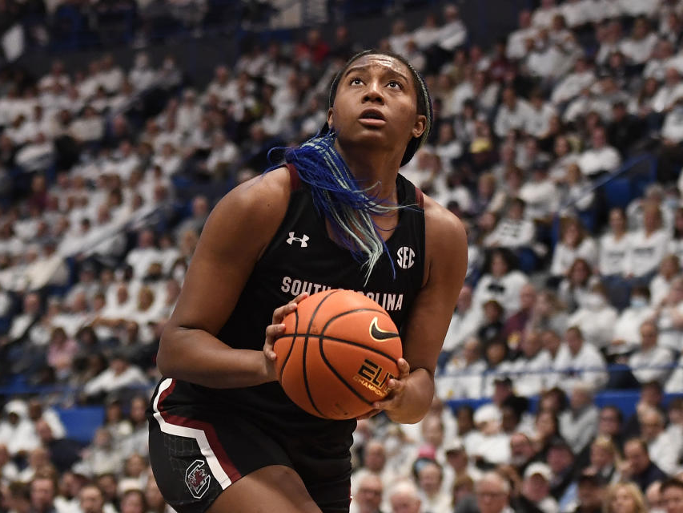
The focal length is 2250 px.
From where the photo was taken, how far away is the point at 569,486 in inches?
660

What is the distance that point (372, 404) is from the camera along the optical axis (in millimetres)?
6554

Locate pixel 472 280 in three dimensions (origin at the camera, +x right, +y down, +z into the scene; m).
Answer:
(1.40, 0.26, 23.99)

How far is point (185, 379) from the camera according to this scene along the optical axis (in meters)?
7.12

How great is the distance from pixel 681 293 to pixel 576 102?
707 cm

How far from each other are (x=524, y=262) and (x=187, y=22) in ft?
63.7

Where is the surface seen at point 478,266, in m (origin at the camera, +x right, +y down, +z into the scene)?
(1.47, 0.11, 24.12)

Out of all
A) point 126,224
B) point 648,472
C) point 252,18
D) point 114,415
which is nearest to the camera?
point 648,472

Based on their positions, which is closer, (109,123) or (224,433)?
(224,433)

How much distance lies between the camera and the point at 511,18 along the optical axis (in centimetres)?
3346

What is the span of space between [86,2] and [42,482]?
25.0m

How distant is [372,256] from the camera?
7285mm

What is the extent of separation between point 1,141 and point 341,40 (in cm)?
698

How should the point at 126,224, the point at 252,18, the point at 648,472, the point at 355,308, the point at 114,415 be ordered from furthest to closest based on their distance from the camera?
1. the point at 252,18
2. the point at 126,224
3. the point at 114,415
4. the point at 648,472
5. the point at 355,308

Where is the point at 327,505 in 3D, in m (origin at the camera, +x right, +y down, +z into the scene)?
(-0.05, 0.84, 7.61)

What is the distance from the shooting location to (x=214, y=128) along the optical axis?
115 feet

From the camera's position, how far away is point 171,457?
738cm

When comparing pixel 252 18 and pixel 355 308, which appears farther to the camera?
pixel 252 18

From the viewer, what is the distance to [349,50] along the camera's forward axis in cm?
3487

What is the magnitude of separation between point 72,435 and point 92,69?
52.7 ft

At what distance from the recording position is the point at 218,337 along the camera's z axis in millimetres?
7373

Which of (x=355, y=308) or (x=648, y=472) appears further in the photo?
(x=648, y=472)

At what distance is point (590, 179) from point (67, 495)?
7308mm
